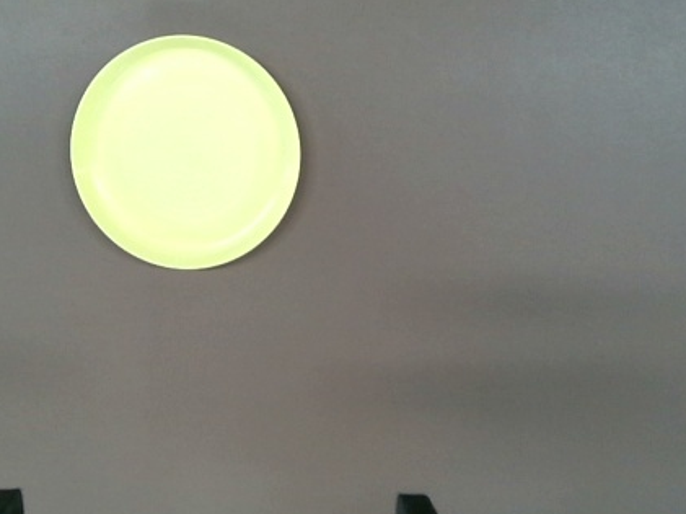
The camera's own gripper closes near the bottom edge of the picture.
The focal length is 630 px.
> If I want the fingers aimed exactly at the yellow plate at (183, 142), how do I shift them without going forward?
0.046 m left, then 0.129 m up.
